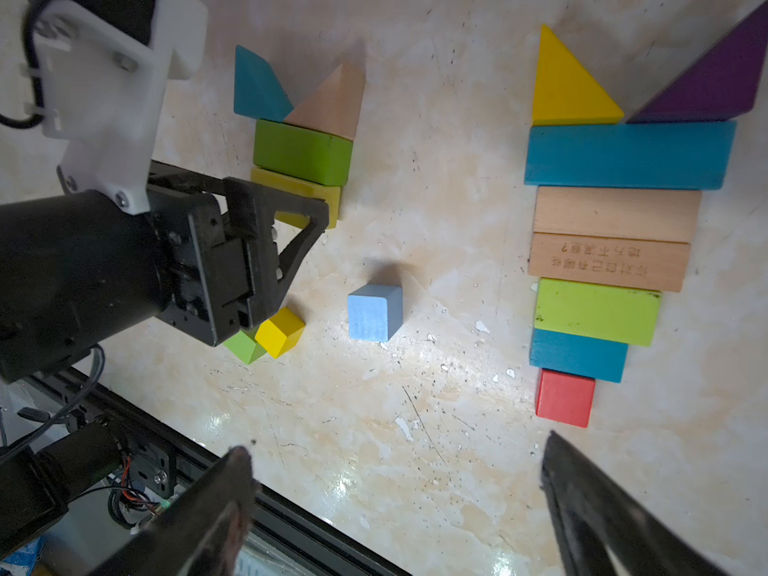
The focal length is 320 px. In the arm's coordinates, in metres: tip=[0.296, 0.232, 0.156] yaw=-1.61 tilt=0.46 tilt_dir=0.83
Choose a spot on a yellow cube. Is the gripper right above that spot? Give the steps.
Yellow cube: at (281, 332)
Going straight down, the gripper lands at: (473, 321)
Gap right in the image ~ -0.147 m
Gap up in the image ~ -0.018 m
Image right, in the arm's axes = (cos(yaw), sin(yaw)) = (cos(-1.61), sin(-1.61)) = (-0.039, -0.999)
Image up, in the arm's axes = (-sin(yaw), cos(yaw)) = (0.999, -0.039)
Move = gap right * image right + gap up * image up = -0.147 * (-0.039, -0.999) + (-0.018) * (0.999, -0.039) = (-0.012, 0.148) m
Target = tip + move = (0.296, 0.232) + (-0.012, 0.148) = (0.284, 0.380) m
Length of the move = sqrt((-0.012)**2 + 0.148**2) = 0.148 m
Lined up (within 0.02 m)? 0.148 >= 0.02, so no
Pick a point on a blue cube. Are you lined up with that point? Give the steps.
Blue cube: at (374, 310)
Going straight down, the gripper lands at: (473, 321)
Gap right in the image ~ -0.062 m
Gap up in the image ~ 0.009 m
Image right, in the arm's axes = (cos(yaw), sin(yaw)) = (cos(-1.61), sin(-1.61)) = (-0.039, -0.999)
Image up, in the arm's axes = (-sin(yaw), cos(yaw)) = (0.999, -0.039)
Move = gap right * image right + gap up * image up = -0.062 * (-0.039, -0.999) + 0.009 * (0.999, -0.039) = (0.011, 0.062) m
Target = tip + move = (0.296, 0.232) + (0.011, 0.062) = (0.307, 0.294) m
Length of the move = sqrt(0.011**2 + 0.062**2) = 0.063 m
Lined up (within 0.02 m)? 0.063 >= 0.02, so no
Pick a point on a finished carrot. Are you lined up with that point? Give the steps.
Finished carrot: at (612, 234)
Going straight down, the gripper lands at: (473, 321)
Gap right in the image ~ 0.075 m
Gap up in the image ~ 0.060 m
Image right, in the arm's axes = (cos(yaw), sin(yaw)) = (cos(-1.61), sin(-1.61)) = (-0.039, -0.999)
Image up, in the arm's axes = (-sin(yaw), cos(yaw)) = (0.999, -0.039)
Move = gap right * image right + gap up * image up = 0.075 * (-0.039, -0.999) + 0.060 * (0.999, -0.039) = (0.057, -0.077) m
Target = tip + move = (0.296, 0.232) + (0.057, -0.077) = (0.353, 0.155) m
Length of the move = sqrt(0.057**2 + (-0.077)**2) = 0.096 m
Lined up (within 0.02 m)? 0.096 >= 0.02, so no
